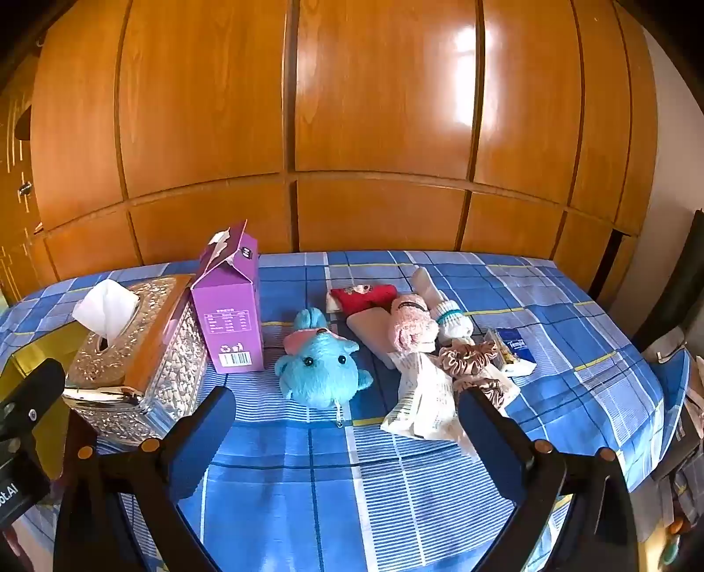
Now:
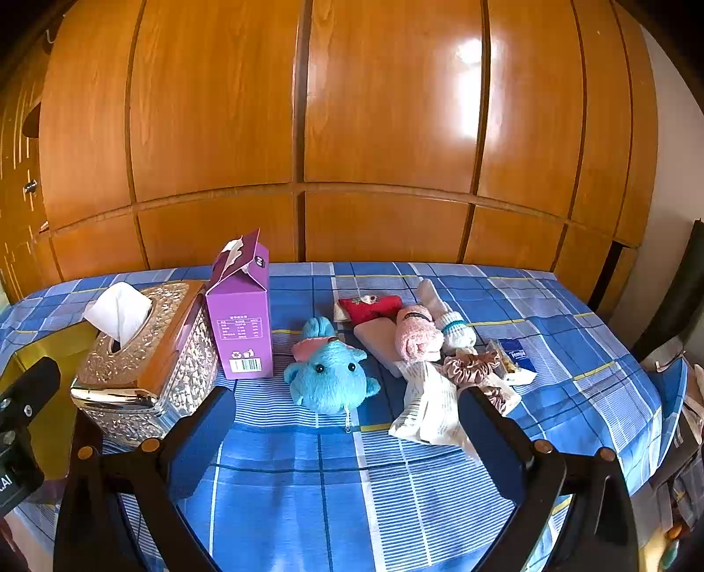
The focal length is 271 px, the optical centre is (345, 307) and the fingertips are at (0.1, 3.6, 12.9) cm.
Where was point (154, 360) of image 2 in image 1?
[139, 356]
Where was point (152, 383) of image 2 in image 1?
[138, 380]
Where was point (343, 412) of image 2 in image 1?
[334, 406]
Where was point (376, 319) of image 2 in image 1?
[370, 309]
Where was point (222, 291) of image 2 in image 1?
[208, 284]
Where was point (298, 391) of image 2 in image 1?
[288, 385]
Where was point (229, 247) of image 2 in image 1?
[216, 240]
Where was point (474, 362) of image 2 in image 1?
[471, 352]
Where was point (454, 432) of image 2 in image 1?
[449, 426]
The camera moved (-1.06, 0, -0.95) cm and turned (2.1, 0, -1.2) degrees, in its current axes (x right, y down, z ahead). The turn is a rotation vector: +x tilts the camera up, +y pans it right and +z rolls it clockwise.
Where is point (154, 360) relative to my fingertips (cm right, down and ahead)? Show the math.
Same point in image 1: (139, 356)
Lens distortion: too large to triangulate
Depth by eye ≈ 16.9 cm
Right of the camera ≈ -14.8 cm
Down from the camera ≈ 4.1 cm
Offset = (right, down, depth) - fingertips = (-14.8, 4.1, 16.9) - (0.1, 3.6, 12.9) = (-14.9, 0.5, 4.0) cm
Would the fingertips close on that exact spot? no
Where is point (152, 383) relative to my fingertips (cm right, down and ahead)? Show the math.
Same point in image 1: (138, 380)
Lens distortion: too large to triangulate
Depth by eye ≈ 15.6 cm
Right of the camera ≈ -14.1 cm
Down from the camera ≈ 5.5 cm
Offset = (right, down, depth) - fingertips = (-14.1, 5.5, 15.6) - (0.1, 3.6, 12.9) = (-14.2, 1.9, 2.7) cm
Would the fingertips close on that exact spot? no
